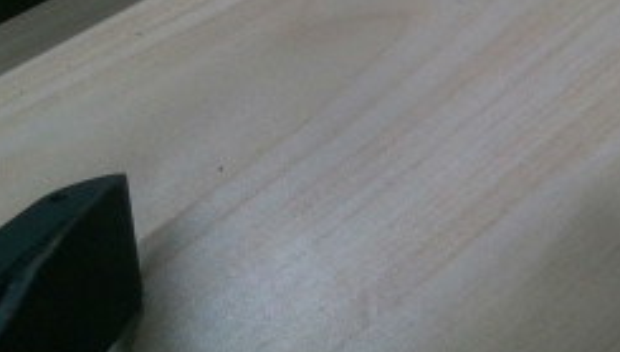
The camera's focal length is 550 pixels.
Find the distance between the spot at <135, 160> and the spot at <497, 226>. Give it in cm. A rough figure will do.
Somewhere around 9 centimeters.

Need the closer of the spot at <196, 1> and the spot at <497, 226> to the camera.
The spot at <497, 226> is in front.

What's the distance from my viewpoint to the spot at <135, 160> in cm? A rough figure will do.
Close to 13 centimeters.

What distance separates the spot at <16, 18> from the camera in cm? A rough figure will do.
Estimated at 16 centimeters.

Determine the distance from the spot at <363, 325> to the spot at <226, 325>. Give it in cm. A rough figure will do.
Roughly 3 centimeters.

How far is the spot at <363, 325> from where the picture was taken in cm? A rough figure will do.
Depth: 12 centimeters.

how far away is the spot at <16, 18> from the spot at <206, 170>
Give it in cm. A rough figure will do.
Roughly 7 centimeters in a straight line.

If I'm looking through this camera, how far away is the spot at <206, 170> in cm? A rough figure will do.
The camera is 13 centimeters from the spot at <206, 170>.

